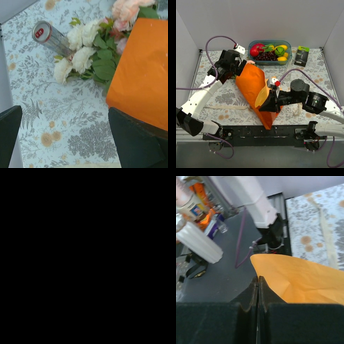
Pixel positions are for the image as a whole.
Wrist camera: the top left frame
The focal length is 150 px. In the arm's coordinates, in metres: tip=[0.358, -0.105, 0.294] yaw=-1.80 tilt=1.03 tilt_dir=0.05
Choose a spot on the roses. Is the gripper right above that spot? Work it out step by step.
Roses: pixel (82, 56)
Where the gripper would land: (109, 107)
Gap right in the image ≈ -0.056 m
Gap up in the image ≈ 0.129 m
Image right, in the arm's axes = (cos(yaw), sin(yaw)) = (cos(-1.80), sin(-1.80)) = (-0.227, -0.974)
Image up, in the arm's axes = (-sin(yaw), cos(yaw)) = (0.974, -0.227)
Move = gap right * image right + gap up * image up = -0.056 * (-0.227, -0.974) + 0.129 * (0.974, -0.227) = (0.138, 0.025) m
Target = tip + move = (0.358, -0.105) + (0.138, 0.025) = (0.496, -0.080) m
Length of the move = sqrt(0.138^2 + 0.025^2) = 0.140 m
Lined up (within 0.02 m)? 0.140 >= 0.02, so no
